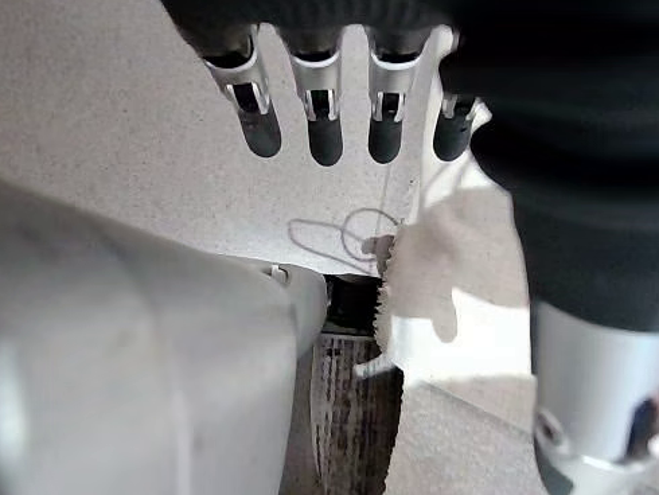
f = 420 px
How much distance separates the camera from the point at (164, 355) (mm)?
129

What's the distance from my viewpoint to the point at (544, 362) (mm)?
85

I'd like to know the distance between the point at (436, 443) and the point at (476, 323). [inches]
3.3

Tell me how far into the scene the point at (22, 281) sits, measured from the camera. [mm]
106

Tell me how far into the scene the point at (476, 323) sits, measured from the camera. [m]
0.279

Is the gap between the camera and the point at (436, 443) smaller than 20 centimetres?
nope

